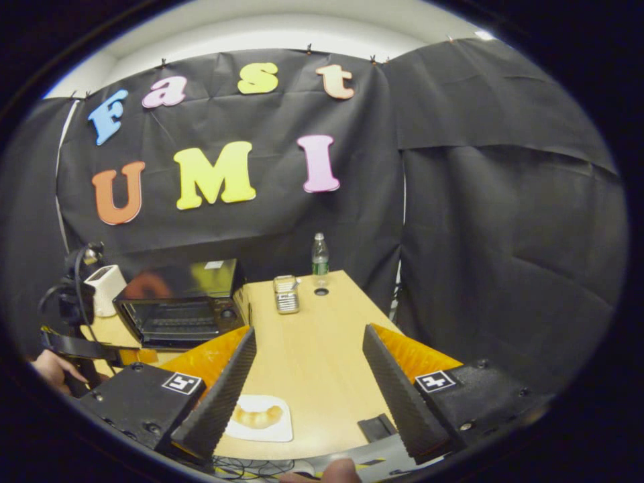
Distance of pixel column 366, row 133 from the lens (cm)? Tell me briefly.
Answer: 100.0 centimeters from the camera.
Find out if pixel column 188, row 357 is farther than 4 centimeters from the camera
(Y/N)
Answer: Y.
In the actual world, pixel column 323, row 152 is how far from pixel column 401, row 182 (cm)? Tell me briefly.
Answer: Estimated: 45.6 centimeters.
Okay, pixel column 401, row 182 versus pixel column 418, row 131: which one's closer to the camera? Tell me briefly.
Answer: That would be pixel column 418, row 131.
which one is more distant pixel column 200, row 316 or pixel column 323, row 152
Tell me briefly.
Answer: Pixel column 323, row 152 is more distant.
